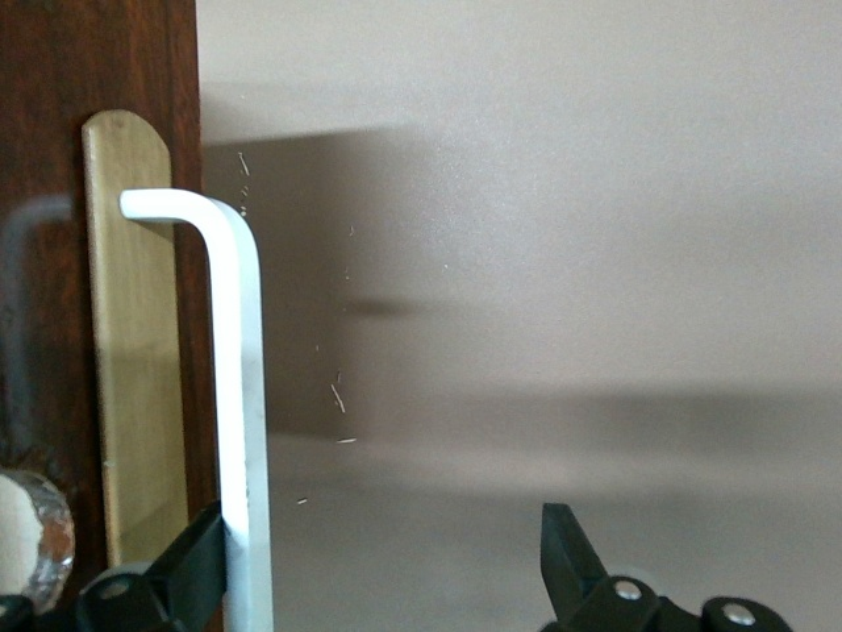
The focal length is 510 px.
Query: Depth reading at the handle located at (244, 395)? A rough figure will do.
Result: 128 mm
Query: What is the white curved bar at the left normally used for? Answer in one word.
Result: Pulling
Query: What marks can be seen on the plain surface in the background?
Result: It has a few small, thin, pale scratches or flecks.
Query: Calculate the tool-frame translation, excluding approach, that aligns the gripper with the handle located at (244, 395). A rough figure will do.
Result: 35 mm left and 47 mm up
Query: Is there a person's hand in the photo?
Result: No, there isn't.
